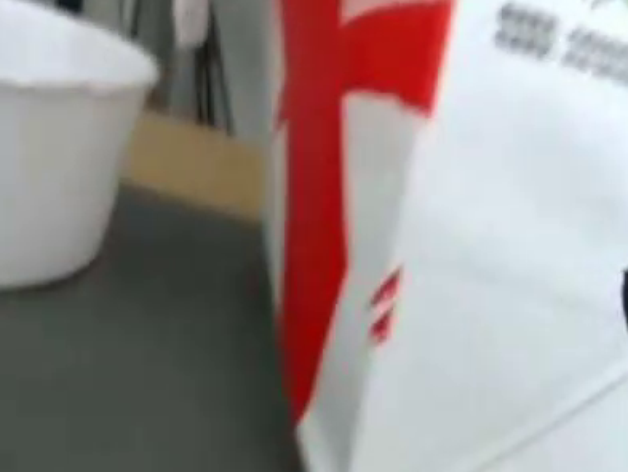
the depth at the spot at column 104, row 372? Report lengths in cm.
Depth: 37.2 cm.
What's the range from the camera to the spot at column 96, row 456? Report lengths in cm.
Estimated at 31.6 cm.
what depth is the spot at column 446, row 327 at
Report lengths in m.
I'd say 0.294 m.
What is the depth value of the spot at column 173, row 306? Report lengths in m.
0.459 m, roughly.
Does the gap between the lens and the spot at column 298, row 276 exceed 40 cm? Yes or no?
No
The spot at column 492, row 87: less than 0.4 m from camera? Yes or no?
Yes
